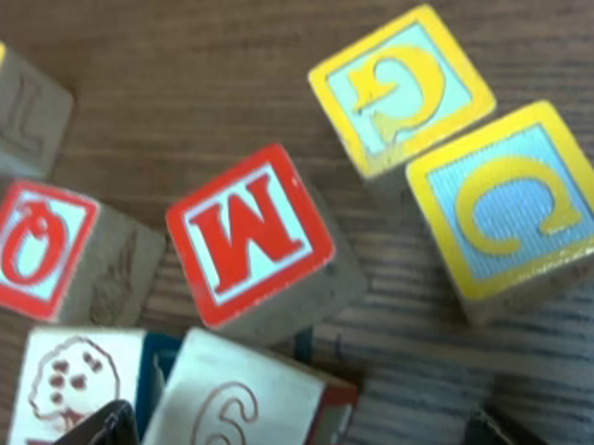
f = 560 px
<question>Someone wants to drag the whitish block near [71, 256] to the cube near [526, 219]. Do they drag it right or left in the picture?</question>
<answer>right</answer>
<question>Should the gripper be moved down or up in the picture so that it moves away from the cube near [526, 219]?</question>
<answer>down</answer>
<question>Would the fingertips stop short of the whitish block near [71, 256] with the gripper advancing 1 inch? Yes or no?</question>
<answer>Yes.</answer>
